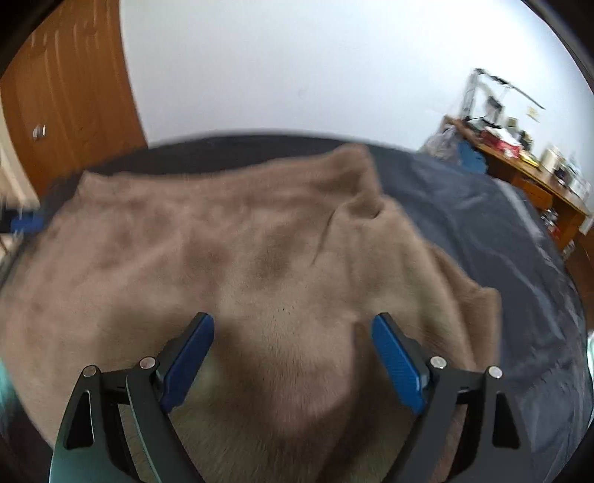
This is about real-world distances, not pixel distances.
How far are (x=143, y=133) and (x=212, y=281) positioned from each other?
2.019 metres

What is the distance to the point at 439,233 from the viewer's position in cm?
18.2

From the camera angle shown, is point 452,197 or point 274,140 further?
point 274,140

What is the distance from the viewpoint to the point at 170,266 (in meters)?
0.140

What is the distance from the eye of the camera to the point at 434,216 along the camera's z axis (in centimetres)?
19.7

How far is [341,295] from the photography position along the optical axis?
0.402 ft

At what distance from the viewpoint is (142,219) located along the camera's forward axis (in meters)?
0.172

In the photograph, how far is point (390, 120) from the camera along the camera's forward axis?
3.843 ft

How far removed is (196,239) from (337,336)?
0.116 meters

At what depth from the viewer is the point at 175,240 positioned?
154mm

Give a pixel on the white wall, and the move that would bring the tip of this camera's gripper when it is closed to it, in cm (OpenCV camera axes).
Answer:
(297, 62), offset (2.6, -113.5, 85.0)

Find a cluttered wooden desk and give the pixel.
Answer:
[527, 167]

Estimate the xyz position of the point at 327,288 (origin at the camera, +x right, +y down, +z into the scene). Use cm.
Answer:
(1.9, 1.9, 12.5)

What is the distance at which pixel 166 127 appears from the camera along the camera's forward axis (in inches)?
52.94

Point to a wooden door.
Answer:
(71, 103)

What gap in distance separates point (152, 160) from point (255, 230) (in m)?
0.275

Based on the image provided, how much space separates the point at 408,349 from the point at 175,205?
7.87 inches

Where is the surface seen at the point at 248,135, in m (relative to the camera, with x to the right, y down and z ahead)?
(-0.066, -0.176, 0.304)

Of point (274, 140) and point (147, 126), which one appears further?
point (147, 126)

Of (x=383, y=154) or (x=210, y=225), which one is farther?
(x=383, y=154)
